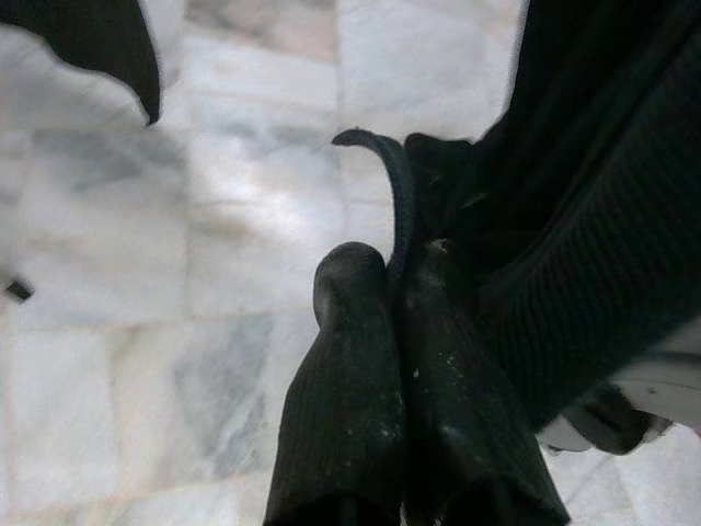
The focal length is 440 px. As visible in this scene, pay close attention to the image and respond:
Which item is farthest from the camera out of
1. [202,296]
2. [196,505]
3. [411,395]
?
[202,296]

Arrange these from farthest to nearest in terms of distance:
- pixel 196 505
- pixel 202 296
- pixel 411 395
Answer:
pixel 202 296 > pixel 196 505 > pixel 411 395

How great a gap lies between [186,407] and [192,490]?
0.12m

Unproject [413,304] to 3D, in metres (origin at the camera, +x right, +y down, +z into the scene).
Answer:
(0.010, 0.007, 0.075)

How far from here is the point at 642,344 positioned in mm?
66

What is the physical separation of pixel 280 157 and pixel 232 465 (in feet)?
1.76

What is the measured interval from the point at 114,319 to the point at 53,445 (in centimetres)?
19.7

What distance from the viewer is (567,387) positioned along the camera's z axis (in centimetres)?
6.9

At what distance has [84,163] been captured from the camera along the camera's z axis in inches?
31.52

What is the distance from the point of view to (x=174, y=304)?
2.367ft

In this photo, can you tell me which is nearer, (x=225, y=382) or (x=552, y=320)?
(x=552, y=320)

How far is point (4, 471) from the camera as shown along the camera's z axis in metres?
0.62

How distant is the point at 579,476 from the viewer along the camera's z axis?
0.77 meters

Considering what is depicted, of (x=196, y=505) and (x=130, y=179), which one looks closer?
(x=196, y=505)

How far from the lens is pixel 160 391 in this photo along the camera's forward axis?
678mm

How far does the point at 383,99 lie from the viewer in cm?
90.0

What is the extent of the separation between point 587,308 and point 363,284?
0.123 feet

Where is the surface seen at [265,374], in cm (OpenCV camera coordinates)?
(-14.2, 17.8, 70.6)

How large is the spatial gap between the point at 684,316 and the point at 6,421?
83.3cm

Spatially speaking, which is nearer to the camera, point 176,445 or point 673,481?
point 176,445

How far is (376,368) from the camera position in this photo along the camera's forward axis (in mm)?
61

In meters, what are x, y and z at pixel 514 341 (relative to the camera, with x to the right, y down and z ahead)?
(0.027, 0.013, 0.073)
